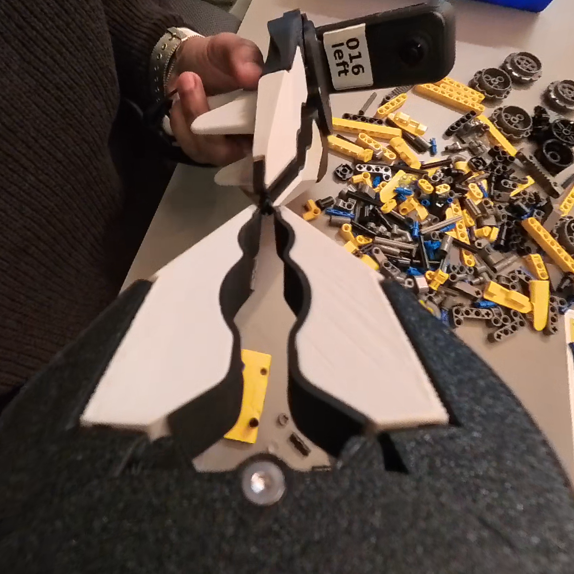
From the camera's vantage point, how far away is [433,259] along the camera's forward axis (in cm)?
30.9

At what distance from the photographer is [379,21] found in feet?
0.716

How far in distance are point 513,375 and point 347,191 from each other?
0.620 feet

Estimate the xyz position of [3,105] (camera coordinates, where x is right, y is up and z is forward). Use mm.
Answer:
(-160, 103, 194)

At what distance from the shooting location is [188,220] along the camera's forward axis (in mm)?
296

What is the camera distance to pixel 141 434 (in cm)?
6.5

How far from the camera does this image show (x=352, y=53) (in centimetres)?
23.7

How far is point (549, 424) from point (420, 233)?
16.4cm

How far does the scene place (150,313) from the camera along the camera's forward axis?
86 mm

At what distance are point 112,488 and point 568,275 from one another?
0.370 meters

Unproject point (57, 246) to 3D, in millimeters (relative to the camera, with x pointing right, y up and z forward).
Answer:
(-157, 29, 247)

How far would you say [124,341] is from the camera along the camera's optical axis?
0.079 m

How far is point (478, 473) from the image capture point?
0.062 meters

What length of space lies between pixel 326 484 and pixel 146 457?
2.9 cm

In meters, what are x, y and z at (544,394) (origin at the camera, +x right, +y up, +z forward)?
(0.189, -0.076, 0.297)

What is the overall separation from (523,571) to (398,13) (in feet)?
0.854

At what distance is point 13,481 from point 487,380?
8.2 cm

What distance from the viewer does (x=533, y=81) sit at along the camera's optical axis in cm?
38.4
